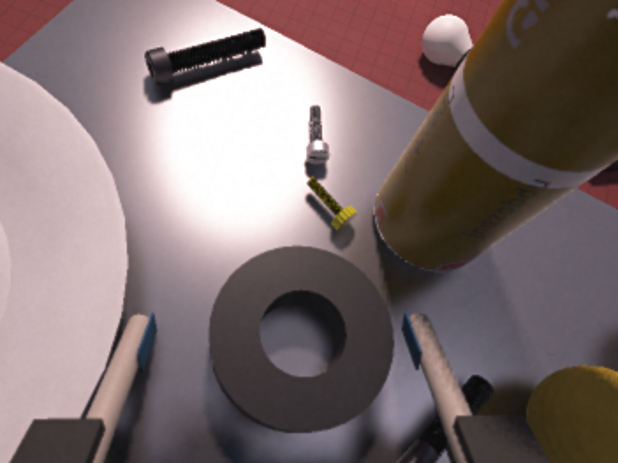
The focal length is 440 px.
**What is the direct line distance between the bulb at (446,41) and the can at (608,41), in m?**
0.156 m

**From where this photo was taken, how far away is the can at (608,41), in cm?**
9.6 cm

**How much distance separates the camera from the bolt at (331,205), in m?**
0.198 m

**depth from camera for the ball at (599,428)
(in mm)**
144 mm

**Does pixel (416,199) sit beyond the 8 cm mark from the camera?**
yes

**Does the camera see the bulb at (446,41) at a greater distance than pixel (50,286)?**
yes

